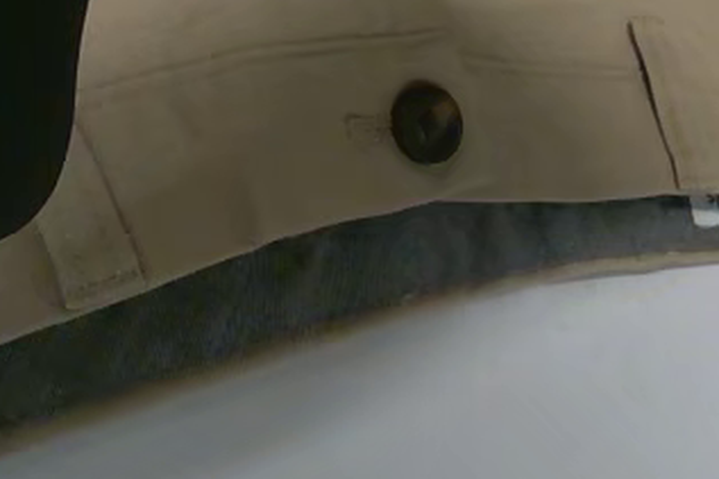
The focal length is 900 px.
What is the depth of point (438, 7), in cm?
21.6
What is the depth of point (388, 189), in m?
0.189
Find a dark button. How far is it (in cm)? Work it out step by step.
Pixel: (423, 112)
Endpoints: (426, 82), (426, 164)
Size in the image = 164 - 82 = 82 px
Actual size: about 1.9 cm
Distance = focal length * actual size / size in the image = 900 * 1.9 / 82 = 20.9 cm
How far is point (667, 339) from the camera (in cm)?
23.8
